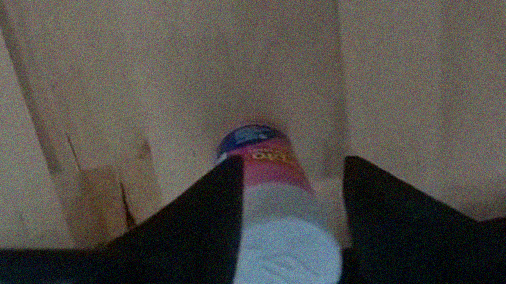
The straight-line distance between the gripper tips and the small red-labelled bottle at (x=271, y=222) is 1.5 centimeters.
